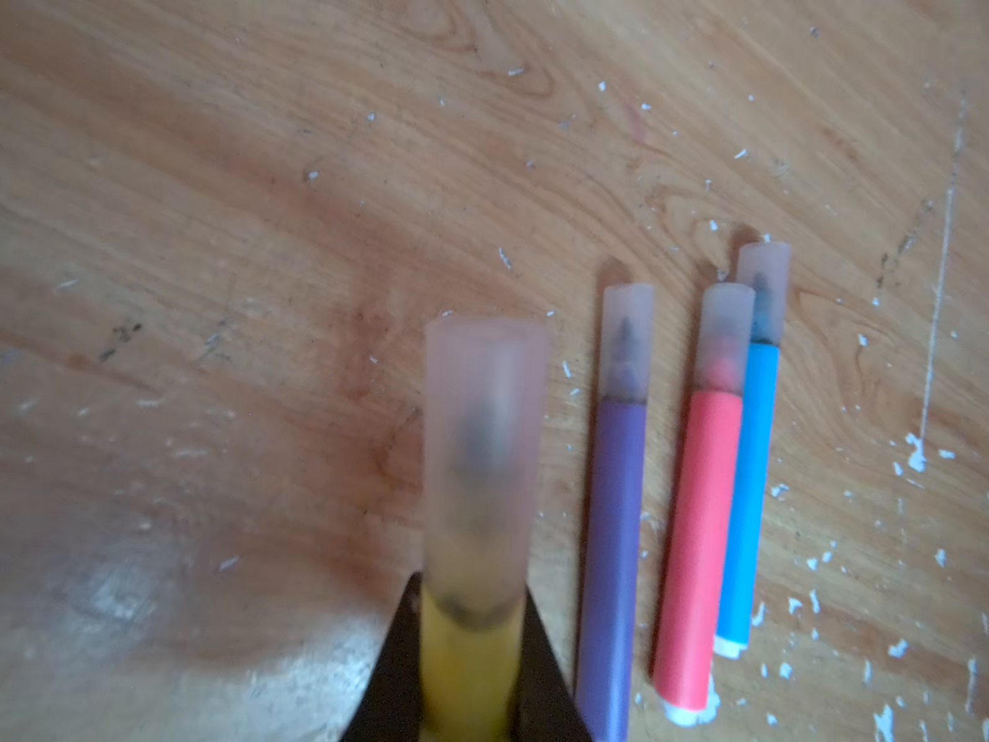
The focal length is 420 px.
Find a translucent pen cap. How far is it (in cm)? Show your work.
Location: (765, 258)
Edges: (755, 341), (766, 243)
Apparent span = sqrt((766 - 755)^2 + (341 - 243)^2) = 99 px
True span ≈ 3.4 cm
Depth = focal length * true span / apparent span = 420 * 3.4 / 99 = 14.4 cm
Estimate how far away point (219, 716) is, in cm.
10.6
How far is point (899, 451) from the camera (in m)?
0.183
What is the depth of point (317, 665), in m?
0.113
